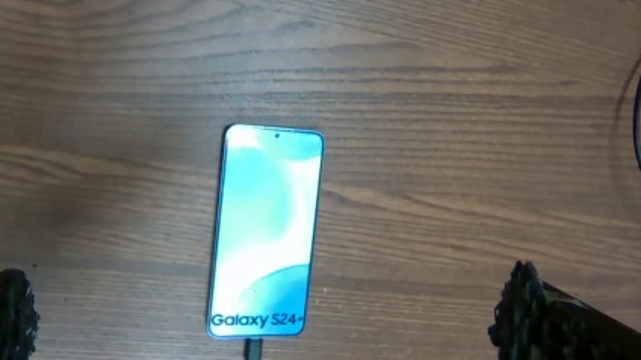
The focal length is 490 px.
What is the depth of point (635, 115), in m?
0.46
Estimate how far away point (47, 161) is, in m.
0.33
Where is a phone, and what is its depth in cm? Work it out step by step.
Location: (271, 155)
Edges: (256, 336), (275, 128)
Apparent size = √((275 − 256)² + (336 − 128)²) = 209 px
True size ≈ 15.6 cm
Depth = focal length × true size ÷ apparent size = 490 × 15.6 ÷ 209 = 36.6 cm
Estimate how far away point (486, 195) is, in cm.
42.1
